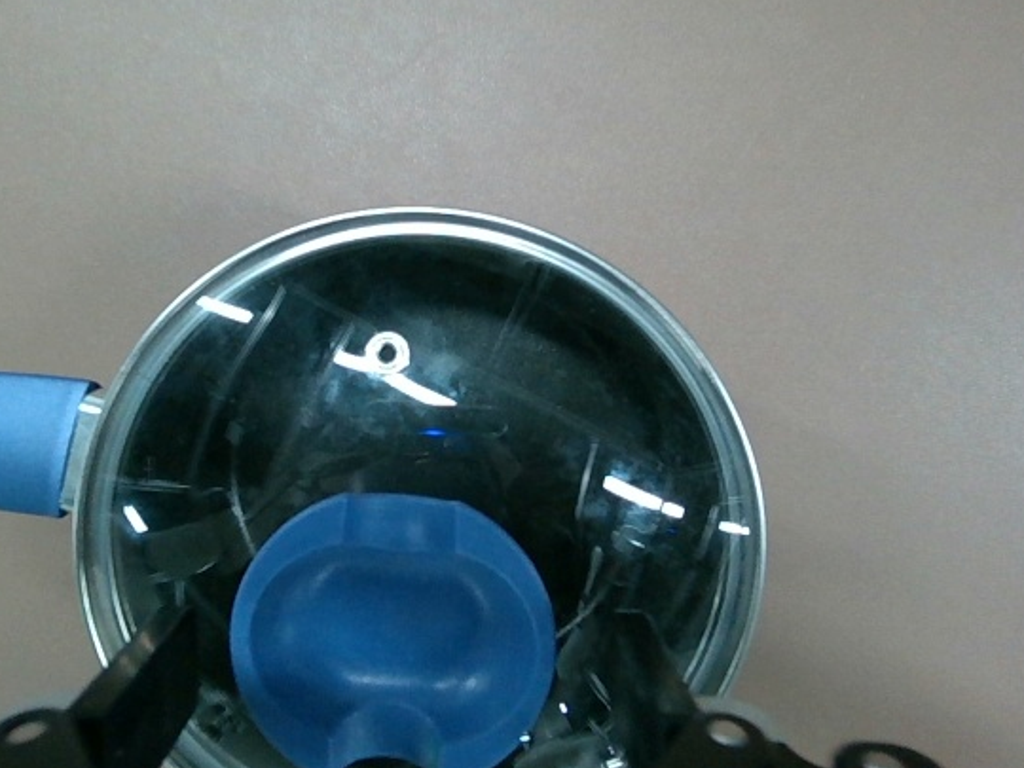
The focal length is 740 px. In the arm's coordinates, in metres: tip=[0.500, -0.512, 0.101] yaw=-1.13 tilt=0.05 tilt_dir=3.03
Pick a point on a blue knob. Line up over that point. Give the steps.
Blue knob: pixel (391, 632)
Spot straight below the gripper: (405, 627)
Offset right in the picture ≈ -0.001 m
Offset up in the picture ≈ 0.012 m
Picture right, in the arm's axes = (cos(yaw), sin(yaw)) = (cos(-1.13), sin(-1.13)) = (0.427, -0.904)
Picture up, in the arm's axes = (-sin(yaw), cos(yaw)) = (0.904, 0.427)
Move = offset right × picture right + offset up × picture up = -0.001 × (0.427, -0.904) + 0.012 × (0.904, 0.427) = (0.010, 0.006) m
New position = tip + move = (0.500, -0.512) + (0.010, 0.006) = (0.510, -0.506) m
Length of the move = √(0.010² + 0.006²) = 0.012 m
Lined up to begin with (within 0.02 m)? 0.012 < 0.02, so yes
